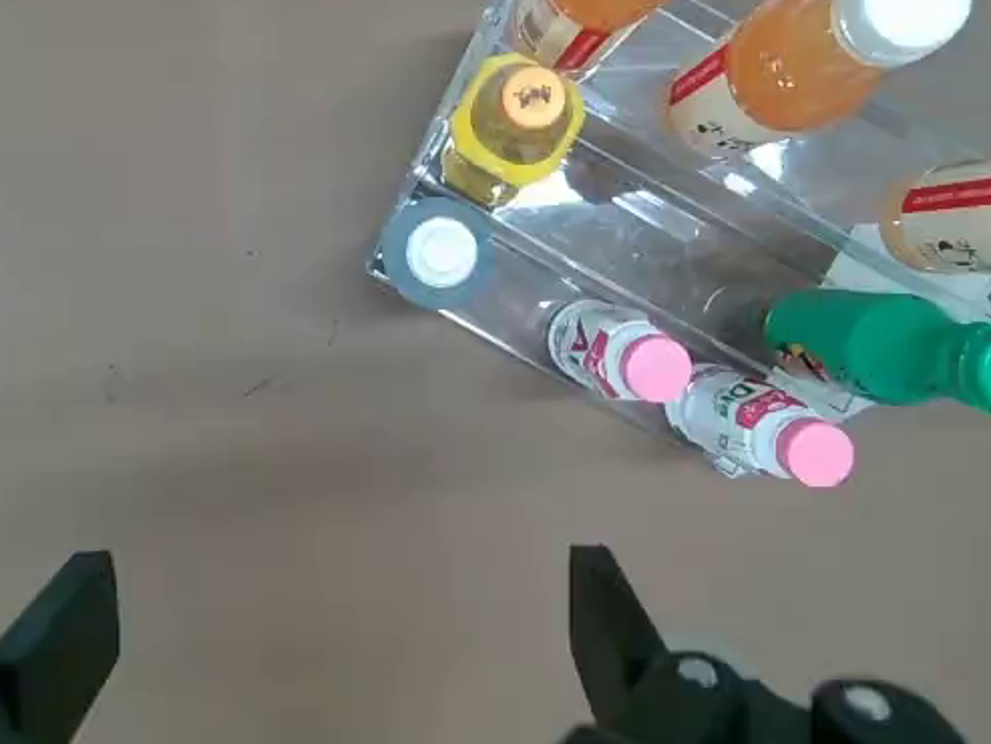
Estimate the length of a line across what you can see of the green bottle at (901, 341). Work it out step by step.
Physical span ≈ 6.1 cm
Endpoints: (896, 402), (906, 294)
Span in the image = √((906 - 896)² + (402 - 294)²) = 108 px
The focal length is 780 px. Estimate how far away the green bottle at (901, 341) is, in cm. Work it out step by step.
Depth = focal length · physical span / span in the image = 780 · 6.1 / 108 = 44.1 cm
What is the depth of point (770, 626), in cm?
65.0
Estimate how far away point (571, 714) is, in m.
0.656
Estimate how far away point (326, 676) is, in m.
0.661
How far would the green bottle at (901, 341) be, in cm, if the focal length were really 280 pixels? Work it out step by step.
Depth = focal length · physical span / span in the image = 280 · 6.1 / 108 = 15.8 cm
